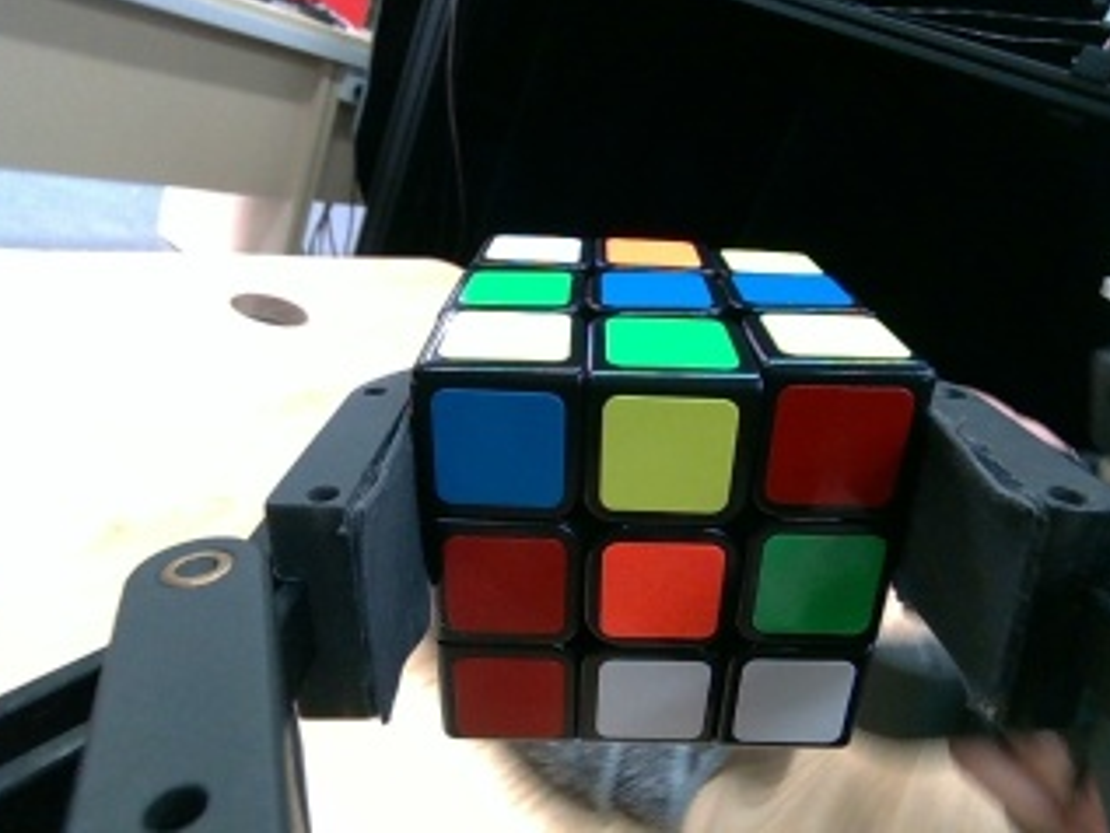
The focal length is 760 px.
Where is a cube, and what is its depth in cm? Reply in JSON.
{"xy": [670, 495], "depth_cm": 9.3}
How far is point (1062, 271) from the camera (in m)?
1.089
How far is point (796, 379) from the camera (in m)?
0.088
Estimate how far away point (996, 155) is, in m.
1.110
